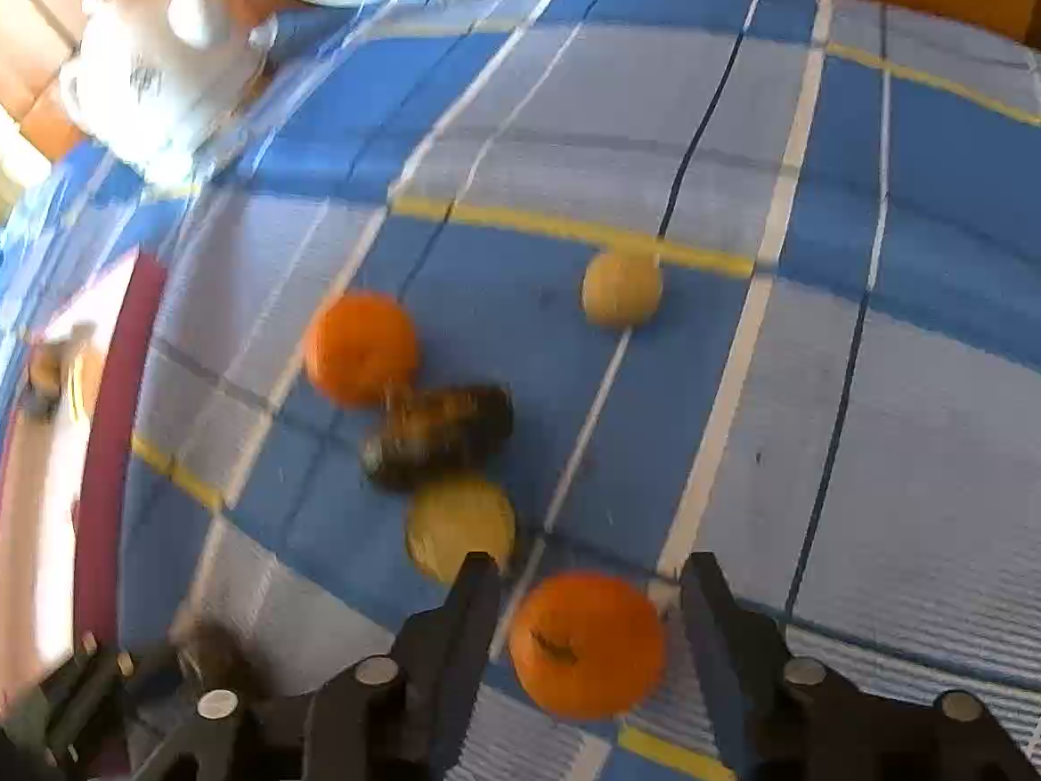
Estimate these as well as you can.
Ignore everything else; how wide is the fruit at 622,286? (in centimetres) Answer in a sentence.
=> The real-world width of the fruit at 622,286 is close to 2.6 centimeters.
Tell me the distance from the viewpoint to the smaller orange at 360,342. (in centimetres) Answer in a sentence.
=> In this image, the depth of the smaller orange at 360,342 is roughly 16.9 centimeters.
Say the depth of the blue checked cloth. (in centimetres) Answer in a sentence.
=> Along the camera's viewing axis, the blue checked cloth is 15.2 centimeters out.
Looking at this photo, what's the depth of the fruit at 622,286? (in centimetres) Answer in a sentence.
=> Seen from the camera, the fruit at 622,286 lies at a depth of 17.3 centimeters.
